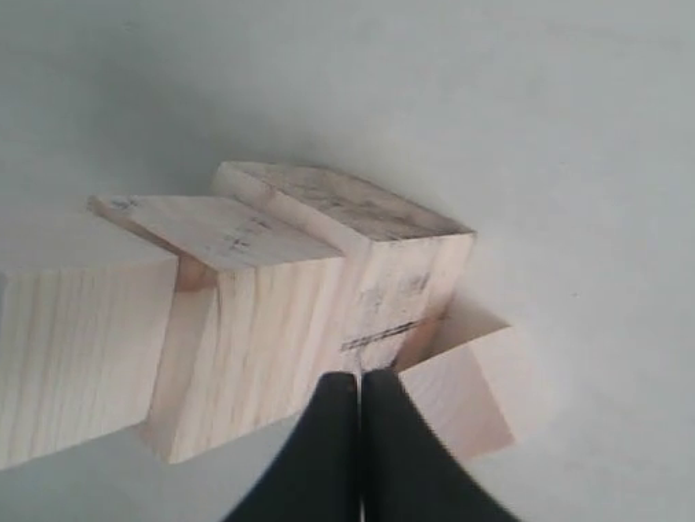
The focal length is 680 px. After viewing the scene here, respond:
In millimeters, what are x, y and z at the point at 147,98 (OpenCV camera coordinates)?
(-116, -95, 392)

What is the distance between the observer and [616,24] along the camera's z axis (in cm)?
24.4

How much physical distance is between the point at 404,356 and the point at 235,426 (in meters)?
0.089

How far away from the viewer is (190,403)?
0.622 feet

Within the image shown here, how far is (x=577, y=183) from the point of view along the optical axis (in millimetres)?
257

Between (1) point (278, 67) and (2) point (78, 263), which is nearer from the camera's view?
(2) point (78, 263)

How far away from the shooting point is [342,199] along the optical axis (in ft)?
0.852

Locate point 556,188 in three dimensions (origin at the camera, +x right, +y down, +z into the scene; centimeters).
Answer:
(8.1, -2.8, 26.2)

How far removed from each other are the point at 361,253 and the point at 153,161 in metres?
0.215

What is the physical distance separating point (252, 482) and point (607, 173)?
0.241 m

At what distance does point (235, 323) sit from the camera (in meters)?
0.191

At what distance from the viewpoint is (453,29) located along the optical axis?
0.280m

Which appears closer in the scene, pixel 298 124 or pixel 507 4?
pixel 507 4

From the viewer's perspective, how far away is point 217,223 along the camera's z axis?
21.7cm

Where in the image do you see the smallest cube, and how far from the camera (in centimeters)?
(467, 399), 24.7 centimeters

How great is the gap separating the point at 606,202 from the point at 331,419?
0.188 meters

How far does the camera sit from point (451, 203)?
28.8 centimetres

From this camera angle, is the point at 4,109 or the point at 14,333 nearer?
the point at 14,333
